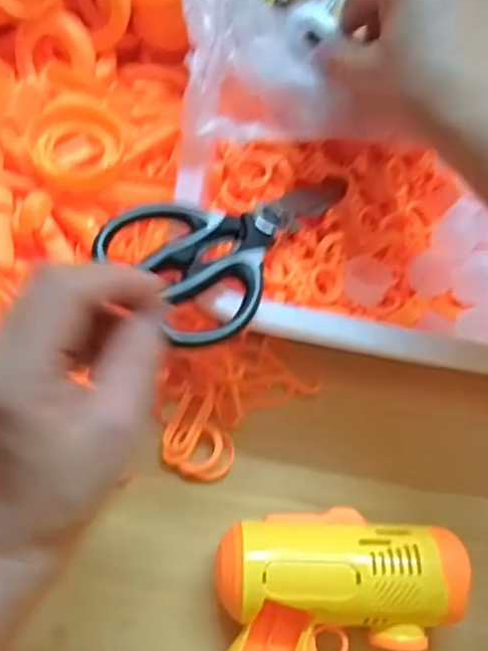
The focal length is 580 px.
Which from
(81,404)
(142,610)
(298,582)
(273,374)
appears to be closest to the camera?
(81,404)

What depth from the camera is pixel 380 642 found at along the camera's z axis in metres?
0.320

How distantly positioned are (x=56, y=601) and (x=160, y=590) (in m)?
0.066

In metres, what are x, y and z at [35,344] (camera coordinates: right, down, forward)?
(-0.075, 0.008, 0.206)

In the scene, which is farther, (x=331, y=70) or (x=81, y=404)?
(x=331, y=70)

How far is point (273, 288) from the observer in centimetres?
36.2

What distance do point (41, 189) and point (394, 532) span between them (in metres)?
0.297

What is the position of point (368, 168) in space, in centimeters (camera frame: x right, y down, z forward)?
(7.8, -9.7, 39.8)

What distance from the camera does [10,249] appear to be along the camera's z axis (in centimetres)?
36.6

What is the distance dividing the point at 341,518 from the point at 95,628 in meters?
0.167

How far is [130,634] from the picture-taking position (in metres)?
0.339

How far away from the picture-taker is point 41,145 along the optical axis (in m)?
0.372

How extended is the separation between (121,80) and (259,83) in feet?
0.398

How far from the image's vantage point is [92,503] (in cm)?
22.2

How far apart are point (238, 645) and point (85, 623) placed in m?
0.097

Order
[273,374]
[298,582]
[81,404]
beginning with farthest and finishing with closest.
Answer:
[273,374] → [298,582] → [81,404]

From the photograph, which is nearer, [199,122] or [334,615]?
[334,615]

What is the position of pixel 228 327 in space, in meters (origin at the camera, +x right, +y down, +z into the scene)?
(-0.009, 0.003, 0.309)

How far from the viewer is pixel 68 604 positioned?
335 mm

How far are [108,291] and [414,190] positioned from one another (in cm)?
26.0

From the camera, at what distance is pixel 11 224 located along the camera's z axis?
365mm

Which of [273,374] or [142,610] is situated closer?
[142,610]

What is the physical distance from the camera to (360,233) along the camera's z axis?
0.391 meters
